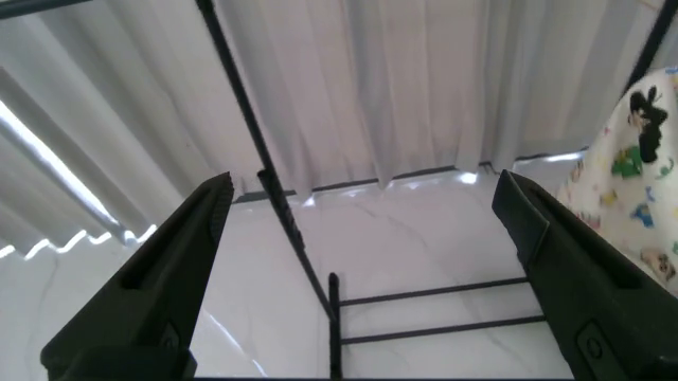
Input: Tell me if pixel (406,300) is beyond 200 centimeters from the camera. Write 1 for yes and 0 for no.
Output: 0
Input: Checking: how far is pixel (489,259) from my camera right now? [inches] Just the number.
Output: 49.9
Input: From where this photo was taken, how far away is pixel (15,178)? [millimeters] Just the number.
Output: 1476
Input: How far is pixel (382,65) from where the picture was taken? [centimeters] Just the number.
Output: 128.7
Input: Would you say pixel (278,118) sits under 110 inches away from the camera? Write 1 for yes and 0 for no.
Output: 1
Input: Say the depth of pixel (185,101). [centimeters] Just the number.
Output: 134.8
